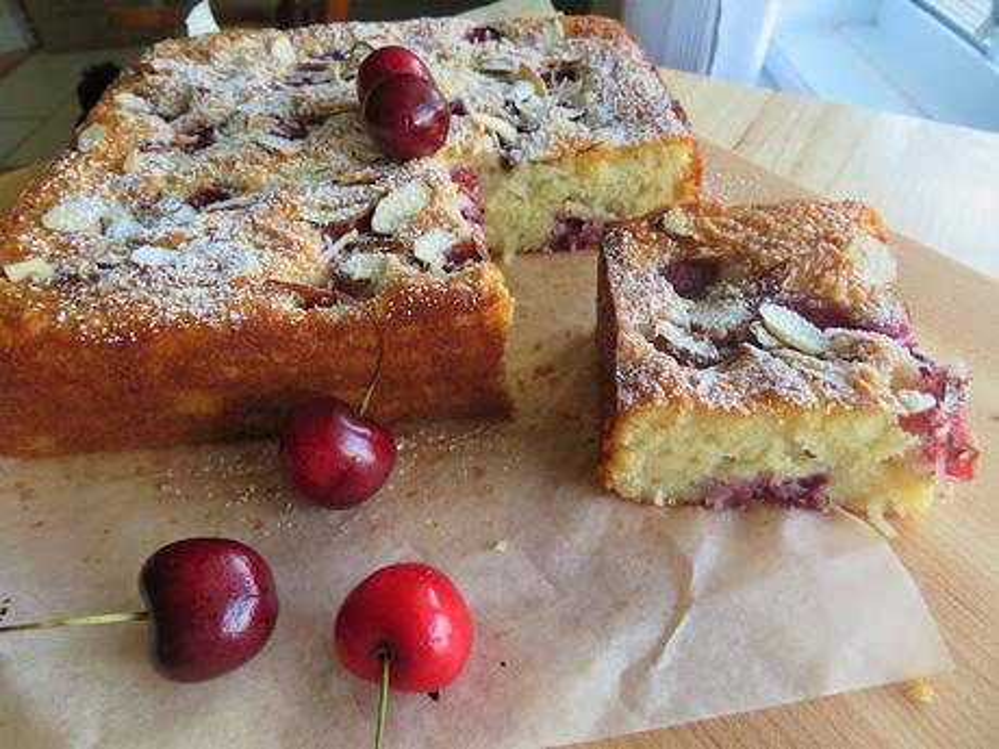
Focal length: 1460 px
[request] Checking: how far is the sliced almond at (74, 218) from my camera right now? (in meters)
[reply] 0.328
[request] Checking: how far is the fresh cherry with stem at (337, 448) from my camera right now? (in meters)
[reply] 0.294
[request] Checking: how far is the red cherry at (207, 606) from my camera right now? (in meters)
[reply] 0.265
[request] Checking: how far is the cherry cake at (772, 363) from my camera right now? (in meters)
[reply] 0.297
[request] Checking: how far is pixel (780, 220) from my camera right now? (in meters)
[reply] 0.329
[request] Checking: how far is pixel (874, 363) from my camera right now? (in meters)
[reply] 0.296
